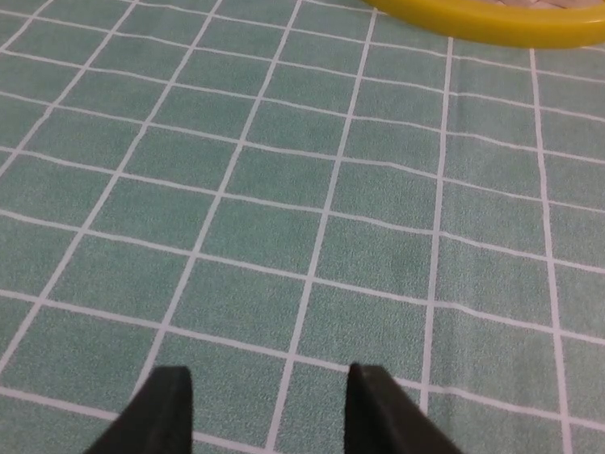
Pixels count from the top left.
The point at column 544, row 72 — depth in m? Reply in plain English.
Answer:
0.435 m from the camera.
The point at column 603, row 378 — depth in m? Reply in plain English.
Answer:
0.277 m from the camera.
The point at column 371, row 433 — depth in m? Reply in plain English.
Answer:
0.096 m from the camera.
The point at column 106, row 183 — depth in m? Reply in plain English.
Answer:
0.320 m from the camera.
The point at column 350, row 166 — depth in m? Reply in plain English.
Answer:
0.350 m from the camera.
